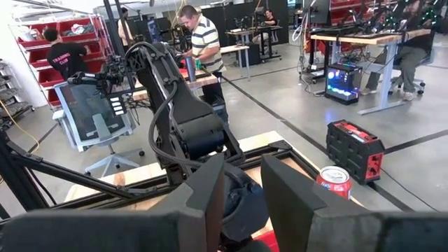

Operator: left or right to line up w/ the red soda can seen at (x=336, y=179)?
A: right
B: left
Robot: A: right
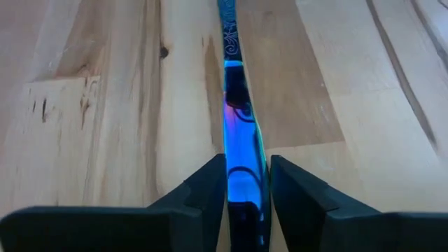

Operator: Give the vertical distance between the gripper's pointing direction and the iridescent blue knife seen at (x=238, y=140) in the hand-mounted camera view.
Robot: up 1.3 cm
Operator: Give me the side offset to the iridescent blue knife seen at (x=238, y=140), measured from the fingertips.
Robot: left 0.4 cm
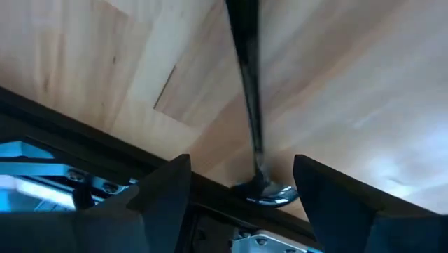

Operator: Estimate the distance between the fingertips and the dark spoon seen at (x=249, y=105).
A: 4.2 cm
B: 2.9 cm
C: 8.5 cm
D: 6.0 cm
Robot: B: 2.9 cm
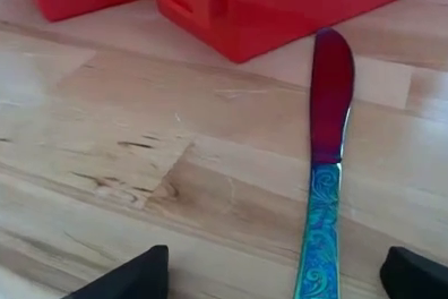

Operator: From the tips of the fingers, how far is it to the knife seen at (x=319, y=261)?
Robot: 1.1 cm
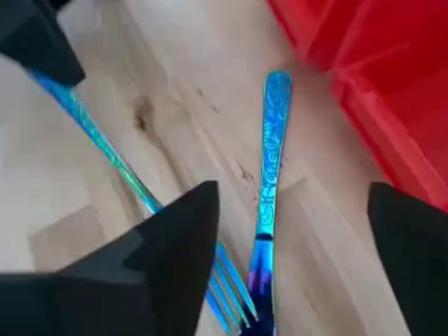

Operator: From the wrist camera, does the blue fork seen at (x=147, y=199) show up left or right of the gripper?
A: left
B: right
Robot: A: left
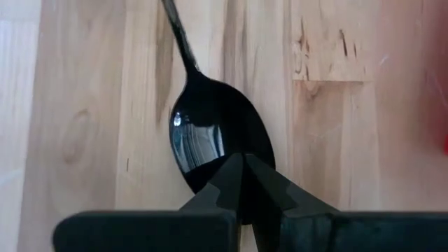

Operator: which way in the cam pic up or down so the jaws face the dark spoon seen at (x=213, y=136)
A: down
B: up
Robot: B: up
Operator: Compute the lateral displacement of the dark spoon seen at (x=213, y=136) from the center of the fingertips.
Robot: left 1.6 cm
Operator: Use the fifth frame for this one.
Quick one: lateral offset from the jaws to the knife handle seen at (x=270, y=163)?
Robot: left 0.6 cm
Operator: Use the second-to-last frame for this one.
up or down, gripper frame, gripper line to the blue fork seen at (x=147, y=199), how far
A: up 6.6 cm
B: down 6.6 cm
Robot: B: down 6.6 cm
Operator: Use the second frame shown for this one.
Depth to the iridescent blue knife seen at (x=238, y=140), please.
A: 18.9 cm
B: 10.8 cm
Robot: B: 10.8 cm
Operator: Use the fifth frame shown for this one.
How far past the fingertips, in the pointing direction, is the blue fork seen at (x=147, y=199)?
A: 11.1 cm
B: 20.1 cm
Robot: A: 11.1 cm
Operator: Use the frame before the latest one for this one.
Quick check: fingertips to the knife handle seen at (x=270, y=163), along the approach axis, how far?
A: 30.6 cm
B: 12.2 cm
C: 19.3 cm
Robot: B: 12.2 cm
